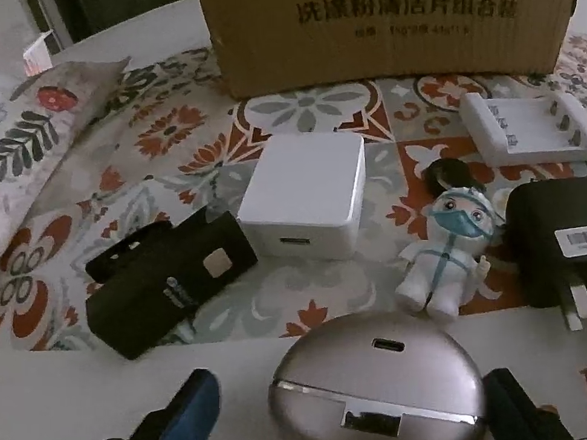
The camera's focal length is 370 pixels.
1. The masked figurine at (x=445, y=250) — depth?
12.3 cm
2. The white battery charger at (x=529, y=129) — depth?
16.9 cm
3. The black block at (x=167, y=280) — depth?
12.1 cm
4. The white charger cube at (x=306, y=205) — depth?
13.3 cm
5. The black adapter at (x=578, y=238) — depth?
10.9 cm
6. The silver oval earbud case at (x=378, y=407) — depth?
8.8 cm
